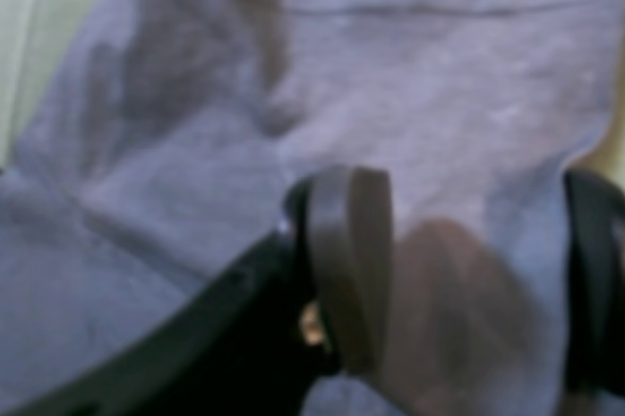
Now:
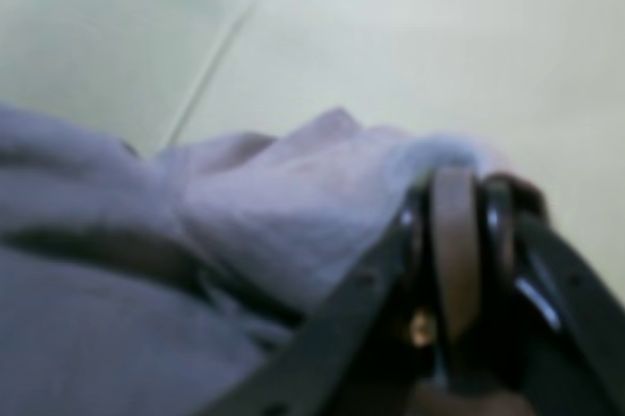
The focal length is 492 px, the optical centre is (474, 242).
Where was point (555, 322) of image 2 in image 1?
on the gripper
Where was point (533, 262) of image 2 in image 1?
on the gripper
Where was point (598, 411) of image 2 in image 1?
on the gripper
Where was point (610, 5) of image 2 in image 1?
out of view
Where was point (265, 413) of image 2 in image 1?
on the gripper
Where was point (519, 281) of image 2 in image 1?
on the gripper
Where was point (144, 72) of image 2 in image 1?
out of view
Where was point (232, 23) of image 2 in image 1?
out of view
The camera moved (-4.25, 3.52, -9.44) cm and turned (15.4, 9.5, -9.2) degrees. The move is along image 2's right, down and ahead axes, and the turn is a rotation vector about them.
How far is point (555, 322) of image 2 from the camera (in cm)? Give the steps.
Match in image 1: it moves with the camera, so can't triangulate
Estimated depth ~ 8.0 cm
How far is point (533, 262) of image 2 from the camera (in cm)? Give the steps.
Match in image 1: it moves with the camera, so can't triangulate
Estimated depth ~ 9.1 cm
